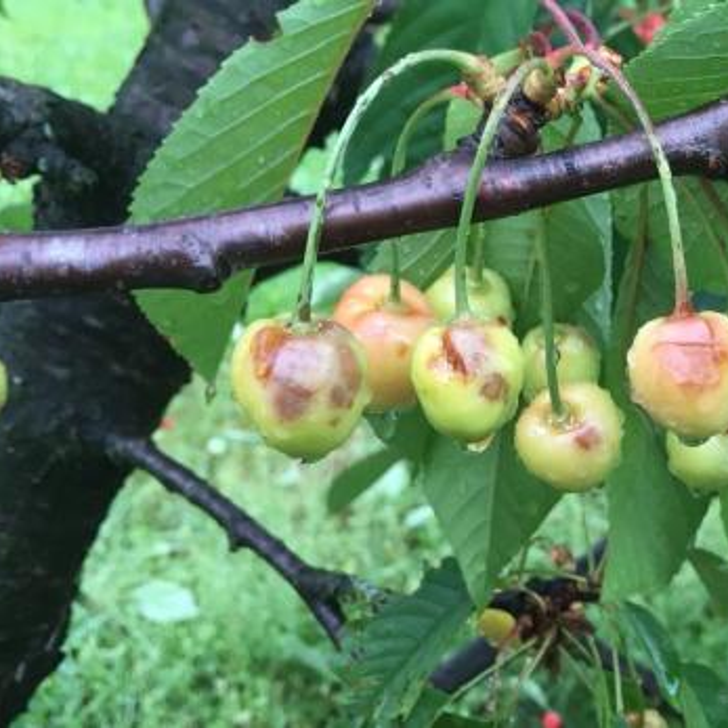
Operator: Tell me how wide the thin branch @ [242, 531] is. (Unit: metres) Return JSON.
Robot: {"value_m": 0.008}
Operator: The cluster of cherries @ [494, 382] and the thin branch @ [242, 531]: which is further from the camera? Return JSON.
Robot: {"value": "thin branch"}
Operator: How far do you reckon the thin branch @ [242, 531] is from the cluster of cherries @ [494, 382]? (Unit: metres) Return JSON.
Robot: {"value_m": 0.234}
